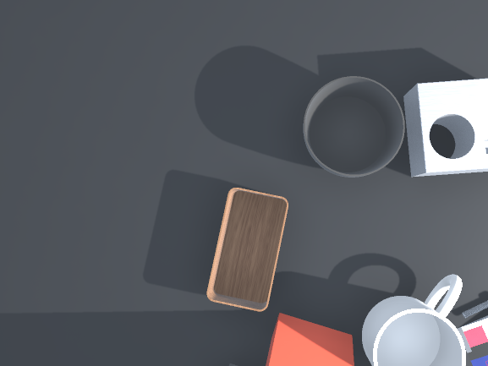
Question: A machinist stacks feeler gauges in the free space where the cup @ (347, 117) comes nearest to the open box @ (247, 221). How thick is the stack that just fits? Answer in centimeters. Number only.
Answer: 4.3

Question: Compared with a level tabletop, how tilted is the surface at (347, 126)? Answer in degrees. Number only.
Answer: 0

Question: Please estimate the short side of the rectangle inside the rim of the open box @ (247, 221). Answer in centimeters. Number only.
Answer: 5.3

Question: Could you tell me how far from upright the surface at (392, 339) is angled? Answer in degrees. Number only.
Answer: 90

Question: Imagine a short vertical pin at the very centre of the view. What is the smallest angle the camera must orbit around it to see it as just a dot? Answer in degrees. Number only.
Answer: 5

